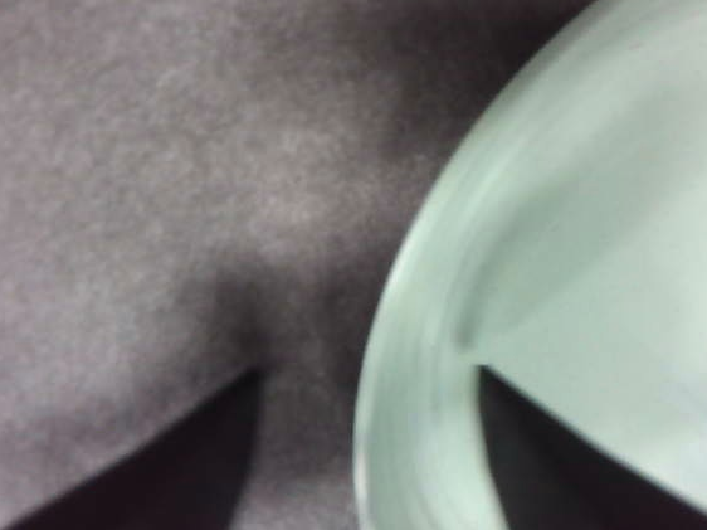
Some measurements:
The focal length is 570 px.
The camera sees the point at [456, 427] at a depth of 13.4 cm.
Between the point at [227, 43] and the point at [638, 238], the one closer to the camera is the point at [227, 43].
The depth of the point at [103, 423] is 12.2 cm.
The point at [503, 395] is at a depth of 11.0 cm.
